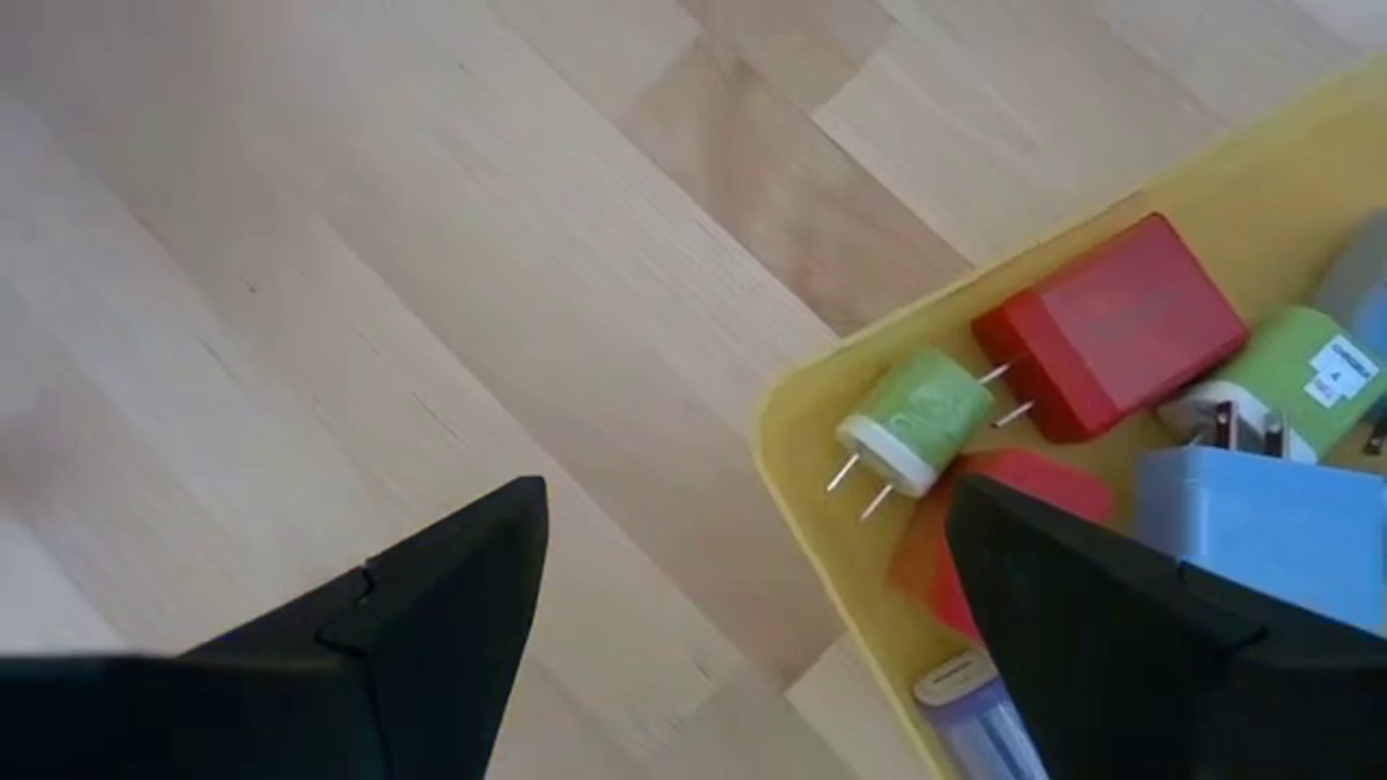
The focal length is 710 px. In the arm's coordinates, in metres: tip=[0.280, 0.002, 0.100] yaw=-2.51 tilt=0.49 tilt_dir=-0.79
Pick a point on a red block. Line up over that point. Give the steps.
Red block: pixel (1110, 326)
Going straight down, the gripper lands at: (754, 495)
Gap right in the image ≈ 0.099 m
Gap up in the image ≈ 0.048 m
Image right, in the arm's axes = (cos(yaw), sin(yaw)) = (cos(-2.51), sin(-2.51)) = (-0.807, -0.590)
Image up, in the arm's axes = (-sin(yaw), cos(yaw)) = (0.590, -0.807)
Move = gap right × image right + gap up × image up = 0.099 × (-0.807, -0.590) + 0.048 × (0.590, -0.807) = (-0.052, -0.097) m
New position = tip + move = (0.280, 0.002) + (-0.052, -0.097) = (0.228, -0.095) m
Distance to move = √((-0.052)² + (-0.097)²) = 0.110 m
Lined up before the move (within 0.02 m)? 0.110 ≥ 0.02, so no
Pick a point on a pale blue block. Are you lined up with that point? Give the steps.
Pale blue block: pixel (1255, 521)
Going straight down, the gripper lands at: (754, 495)
Gap right in the image ≈ 0.116 m
Gap up in the image ≈ -0.004 m
Image right, in the arm's axes = (cos(yaw), sin(yaw)) = (cos(-2.51), sin(-2.51)) = (-0.807, -0.590)
Image up, in the arm's axes = (-sin(yaw), cos(yaw)) = (0.590, -0.807)
Move = gap right × image right + gap up × image up = 0.116 × (-0.807, -0.590) + (-0.004) × (0.590, -0.807) = (-0.096, -0.065) m
New position = tip + move = (0.280, 0.002) + (-0.096, -0.065) = (0.184, -0.063) m
Distance to move = √((-0.096)² + (-0.065)²) = 0.116 m
Lined up (within 0.02 m)? 0.116 ≥ 0.02, so no
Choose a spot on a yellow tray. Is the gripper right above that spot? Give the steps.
Yellow tray: pixel (813, 469)
Going straight down, the gripper lands at: (754, 495)
Gap right in the image ≈ 0.019 m
Gap up in the image ≈ 0.009 m
Image right, in the arm's axes = (cos(yaw), sin(yaw)) = (cos(-2.51), sin(-2.51)) = (-0.807, -0.590)
Image up, in the arm's axes = (-sin(yaw), cos(yaw)) = (0.590, -0.807)
Move = gap right × image right + gap up × image up = 0.019 × (-0.807, -0.590) + 0.009 × (0.590, -0.807) = (-0.010, -0.018) m
New position = tip + move = (0.280, 0.002) + (-0.010, -0.018) = (0.270, -0.016) m
Distance to move = √((-0.010)² + (-0.018)²) = 0.021 m
Lined up (within 0.02 m)? 0.021 ≥ 0.02, so no
